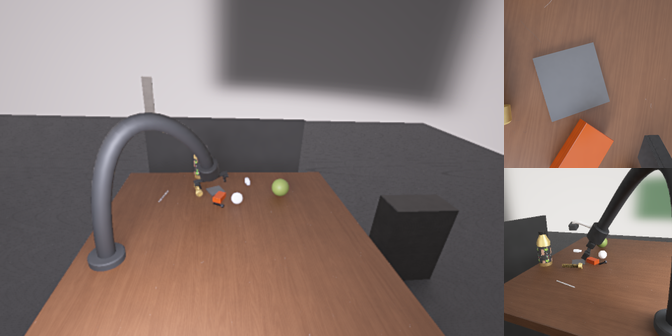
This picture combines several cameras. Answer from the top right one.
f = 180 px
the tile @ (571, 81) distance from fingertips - 3 inches
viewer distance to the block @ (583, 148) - 6 inches
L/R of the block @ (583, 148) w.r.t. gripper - Right
